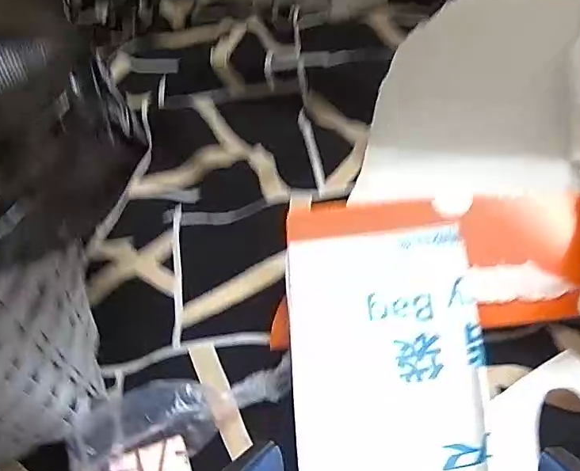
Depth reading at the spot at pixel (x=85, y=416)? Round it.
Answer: 0.19 meters
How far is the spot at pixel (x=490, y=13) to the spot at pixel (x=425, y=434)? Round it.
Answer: 0.16 meters
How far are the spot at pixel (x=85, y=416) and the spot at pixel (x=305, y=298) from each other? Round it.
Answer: 0.09 meters
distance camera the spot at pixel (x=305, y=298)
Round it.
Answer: 0.19 meters
